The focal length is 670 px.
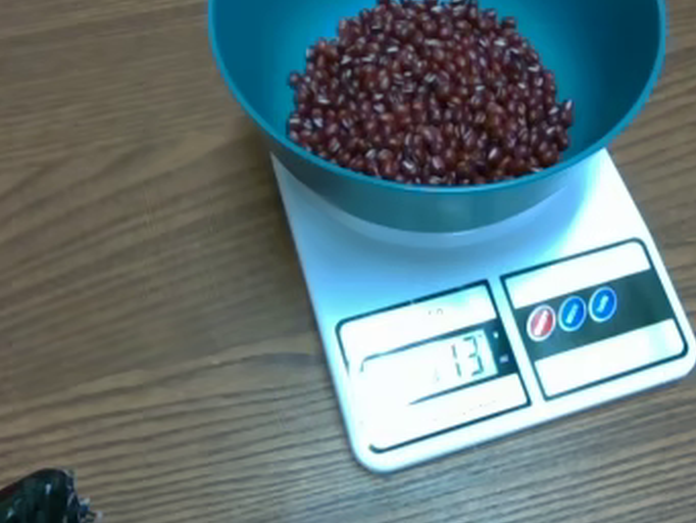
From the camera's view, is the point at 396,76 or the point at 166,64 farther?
the point at 166,64

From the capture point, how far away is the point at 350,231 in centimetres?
29.1

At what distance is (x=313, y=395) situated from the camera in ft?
0.930

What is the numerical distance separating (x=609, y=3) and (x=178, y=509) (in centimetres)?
26.9

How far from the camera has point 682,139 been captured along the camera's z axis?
332mm

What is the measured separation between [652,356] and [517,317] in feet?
0.193

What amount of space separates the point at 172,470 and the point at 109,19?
0.254 m

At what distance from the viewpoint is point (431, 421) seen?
10.25 inches

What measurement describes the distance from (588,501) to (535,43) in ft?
0.670

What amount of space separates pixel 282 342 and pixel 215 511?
0.243 feet

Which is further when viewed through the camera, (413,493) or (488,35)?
(488,35)

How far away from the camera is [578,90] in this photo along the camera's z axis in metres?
0.285

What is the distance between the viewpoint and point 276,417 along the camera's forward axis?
28.0 centimetres

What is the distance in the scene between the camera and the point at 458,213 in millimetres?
227

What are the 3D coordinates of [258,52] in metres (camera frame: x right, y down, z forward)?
(-0.036, -0.085, 0.274)

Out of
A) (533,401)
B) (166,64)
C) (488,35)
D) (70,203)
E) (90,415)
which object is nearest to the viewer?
(533,401)

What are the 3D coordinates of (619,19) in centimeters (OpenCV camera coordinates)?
(10.9, -9.8, 25.9)

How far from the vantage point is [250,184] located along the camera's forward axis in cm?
33.2

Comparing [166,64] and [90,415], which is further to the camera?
[166,64]

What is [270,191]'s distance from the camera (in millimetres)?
329

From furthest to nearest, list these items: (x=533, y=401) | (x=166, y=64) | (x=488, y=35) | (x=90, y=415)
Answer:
(x=166, y=64), (x=488, y=35), (x=90, y=415), (x=533, y=401)

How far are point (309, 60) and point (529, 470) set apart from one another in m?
0.204

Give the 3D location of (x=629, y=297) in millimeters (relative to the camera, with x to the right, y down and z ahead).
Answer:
(121, 15, 275)
